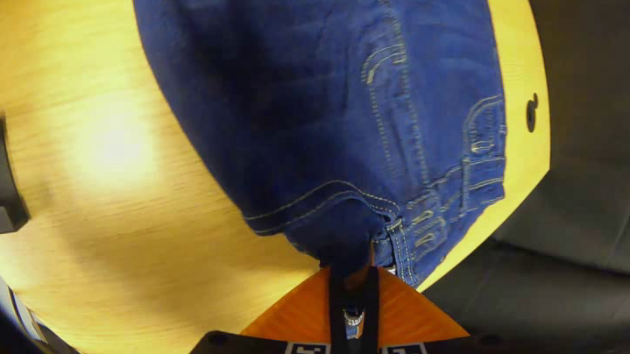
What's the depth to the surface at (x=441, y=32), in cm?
around 18.3cm
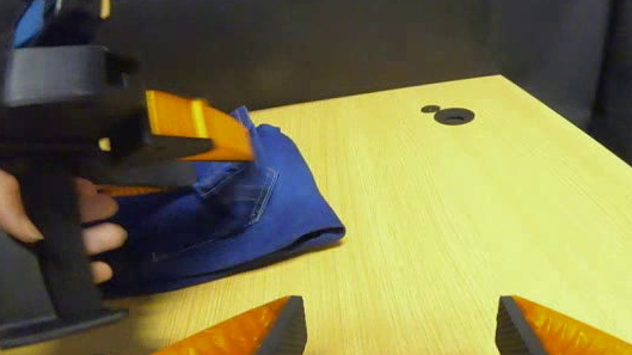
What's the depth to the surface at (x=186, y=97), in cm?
around 56.1cm
